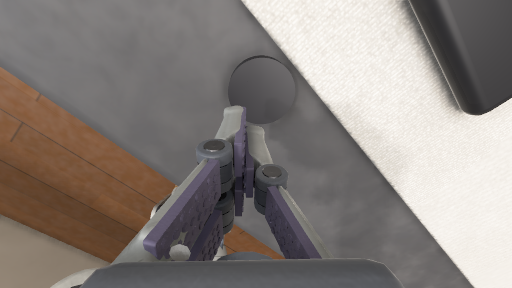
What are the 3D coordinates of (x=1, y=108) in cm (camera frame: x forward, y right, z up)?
(92.8, -107.7, 15.0)

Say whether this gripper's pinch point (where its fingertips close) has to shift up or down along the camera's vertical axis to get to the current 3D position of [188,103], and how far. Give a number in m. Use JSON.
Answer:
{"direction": "up", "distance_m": 0.043}

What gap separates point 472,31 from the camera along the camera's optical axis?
0.523ft

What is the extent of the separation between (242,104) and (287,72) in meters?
0.048

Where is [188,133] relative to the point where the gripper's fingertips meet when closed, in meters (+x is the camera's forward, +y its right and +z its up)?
(0.096, -0.063, 0.014)

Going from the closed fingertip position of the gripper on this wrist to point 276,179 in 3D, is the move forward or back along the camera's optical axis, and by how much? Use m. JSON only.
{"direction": "back", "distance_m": 0.040}

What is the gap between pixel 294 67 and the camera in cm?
20.0

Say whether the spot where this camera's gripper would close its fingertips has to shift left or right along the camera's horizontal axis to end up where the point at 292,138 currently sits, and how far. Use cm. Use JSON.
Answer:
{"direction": "right", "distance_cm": 4.6}

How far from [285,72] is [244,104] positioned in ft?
0.149

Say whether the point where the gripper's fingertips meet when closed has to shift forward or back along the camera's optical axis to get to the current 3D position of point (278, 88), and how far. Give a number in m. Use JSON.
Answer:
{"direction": "forward", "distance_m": 0.061}

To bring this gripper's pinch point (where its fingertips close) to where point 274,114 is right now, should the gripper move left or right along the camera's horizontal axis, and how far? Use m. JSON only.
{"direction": "right", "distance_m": 0.024}

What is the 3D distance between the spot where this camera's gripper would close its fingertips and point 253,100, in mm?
79

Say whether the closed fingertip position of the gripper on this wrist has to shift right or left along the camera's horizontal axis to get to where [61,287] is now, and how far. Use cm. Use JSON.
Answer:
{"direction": "left", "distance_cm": 2.9}

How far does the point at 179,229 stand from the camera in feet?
0.199

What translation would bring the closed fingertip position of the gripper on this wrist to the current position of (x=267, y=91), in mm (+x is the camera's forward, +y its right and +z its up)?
(62, 17, 50)

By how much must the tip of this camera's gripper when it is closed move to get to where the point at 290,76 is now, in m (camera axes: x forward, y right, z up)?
(0.057, 0.037, 0.062)

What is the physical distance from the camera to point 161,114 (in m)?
0.217

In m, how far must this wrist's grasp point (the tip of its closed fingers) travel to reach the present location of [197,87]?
0.104

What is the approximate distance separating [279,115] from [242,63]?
5.7 cm

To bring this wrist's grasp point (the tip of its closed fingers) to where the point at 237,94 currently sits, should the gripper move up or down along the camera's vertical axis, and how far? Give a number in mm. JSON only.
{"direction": "up", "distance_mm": 48}
